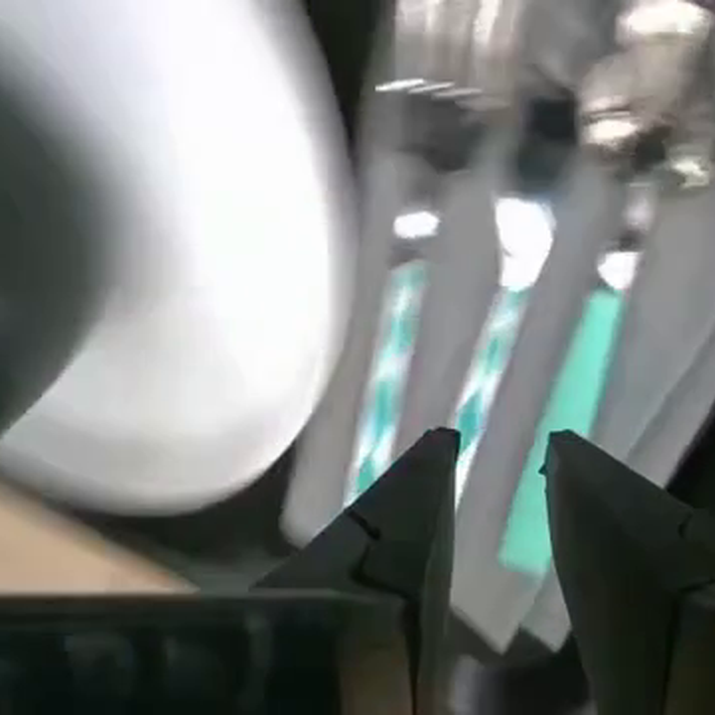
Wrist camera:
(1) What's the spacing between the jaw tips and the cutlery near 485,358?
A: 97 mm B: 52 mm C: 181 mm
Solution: A
